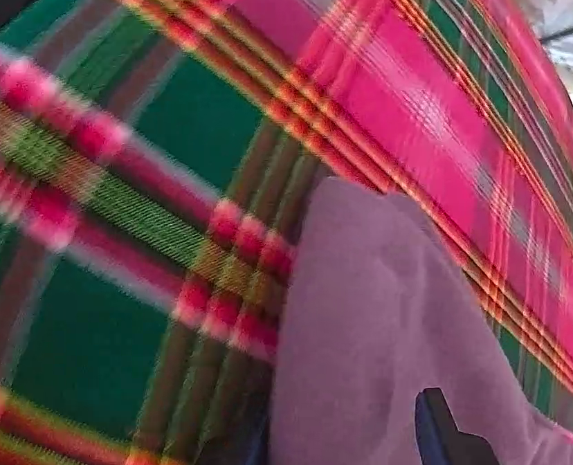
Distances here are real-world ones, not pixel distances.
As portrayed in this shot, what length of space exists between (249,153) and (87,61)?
62 mm

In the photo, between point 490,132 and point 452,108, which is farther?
point 490,132

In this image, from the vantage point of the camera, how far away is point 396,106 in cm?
20.0

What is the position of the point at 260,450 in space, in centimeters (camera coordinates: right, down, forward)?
(-0.7, 5.1, 9.1)

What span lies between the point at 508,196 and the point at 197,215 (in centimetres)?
23.2

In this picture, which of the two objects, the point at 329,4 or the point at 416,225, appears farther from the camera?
the point at 329,4

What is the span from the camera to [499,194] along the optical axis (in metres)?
0.260

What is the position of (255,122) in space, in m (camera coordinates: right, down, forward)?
(-0.011, -0.038, 0.146)

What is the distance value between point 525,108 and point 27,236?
0.397 m

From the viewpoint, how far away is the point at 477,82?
27.5 cm

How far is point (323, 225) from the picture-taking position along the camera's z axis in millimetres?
140

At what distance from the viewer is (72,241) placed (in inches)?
4.00

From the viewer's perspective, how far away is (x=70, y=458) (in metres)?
0.087

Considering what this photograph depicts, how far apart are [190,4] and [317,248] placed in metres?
0.100

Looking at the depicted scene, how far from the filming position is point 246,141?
0.464 ft

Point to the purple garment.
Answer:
(374, 333)

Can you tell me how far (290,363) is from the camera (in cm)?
11.5

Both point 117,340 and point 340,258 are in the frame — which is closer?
point 117,340
